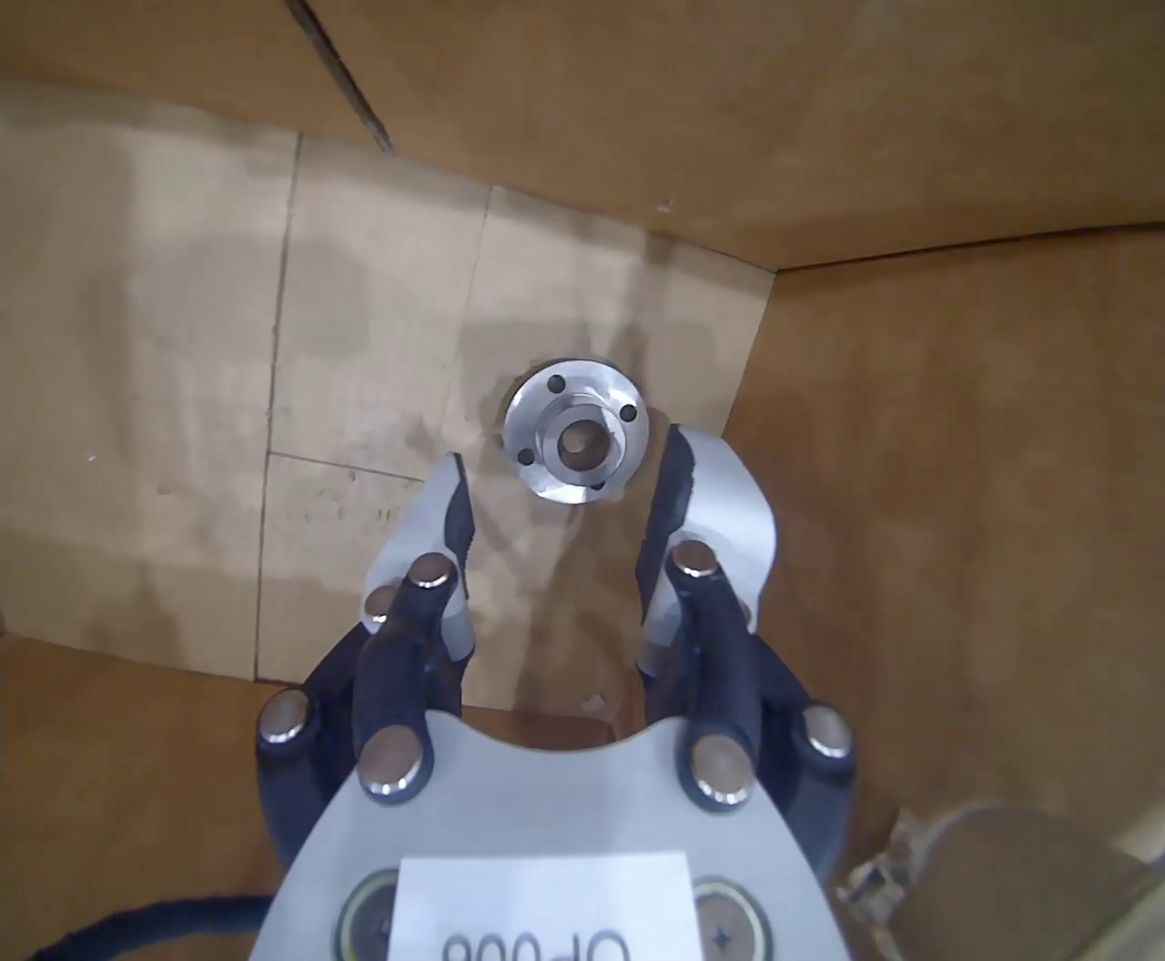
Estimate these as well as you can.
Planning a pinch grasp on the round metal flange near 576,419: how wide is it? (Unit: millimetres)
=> About 53 mm across.
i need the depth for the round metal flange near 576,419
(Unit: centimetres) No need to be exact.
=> Somewhere near 15 cm.
